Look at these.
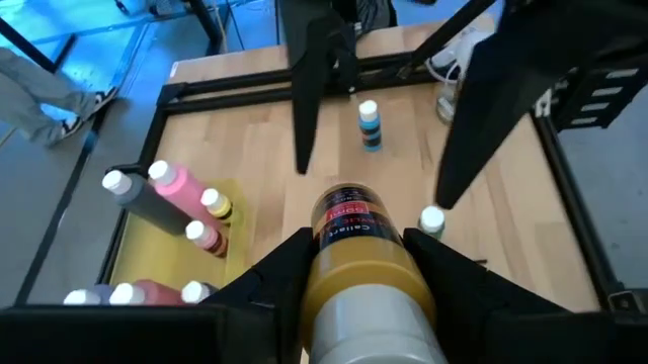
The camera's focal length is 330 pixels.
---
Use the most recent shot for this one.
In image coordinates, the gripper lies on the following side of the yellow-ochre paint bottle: right.
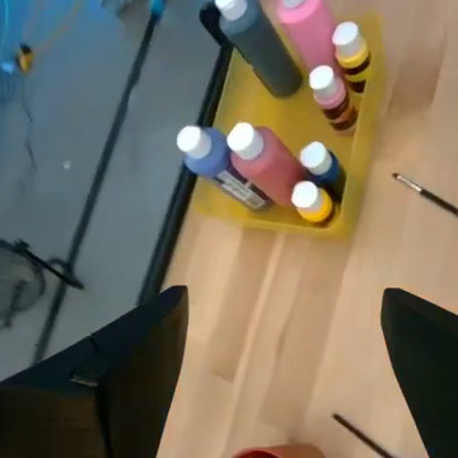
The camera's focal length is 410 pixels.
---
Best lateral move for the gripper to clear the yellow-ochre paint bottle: left.
